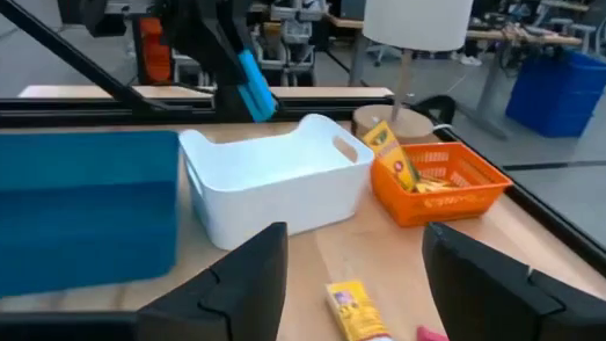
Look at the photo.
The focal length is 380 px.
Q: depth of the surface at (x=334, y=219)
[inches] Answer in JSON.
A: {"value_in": 17.1}
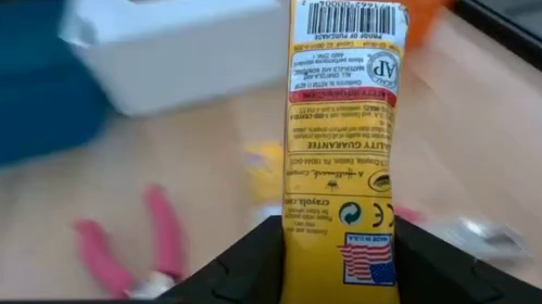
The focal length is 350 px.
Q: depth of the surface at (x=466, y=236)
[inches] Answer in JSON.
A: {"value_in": 8.1}
